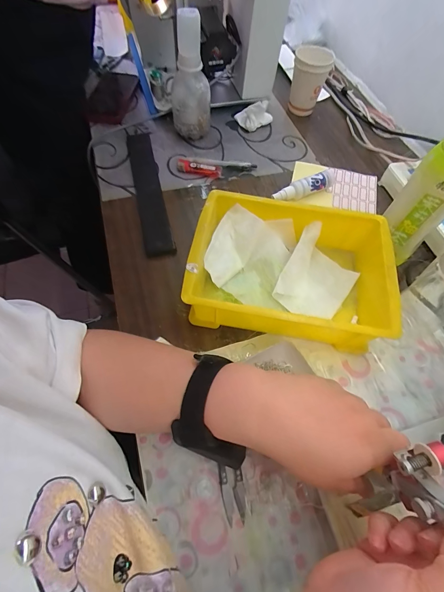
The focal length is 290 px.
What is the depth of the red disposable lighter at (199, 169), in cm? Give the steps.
Endpoints: (176, 164), (221, 174)
Real span ≈ 8.0 cm
Span in the image = sqrt((221 - 176)^2 + (174 - 164)^2) = 46 px
Depth = focal length * real span / span in the image = 290 * 8.0 / 46 = 50.4 cm
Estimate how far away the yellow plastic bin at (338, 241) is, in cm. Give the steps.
Endpoints: (187, 258), (400, 291)
Real span ≈ 28.2 cm
Span in the image = sqrt((400 - 187)^2 + (291 - 258)^2) = 216 px
Depth = focal length * real span / span in the image = 290 * 28.2 / 216 = 37.9 cm
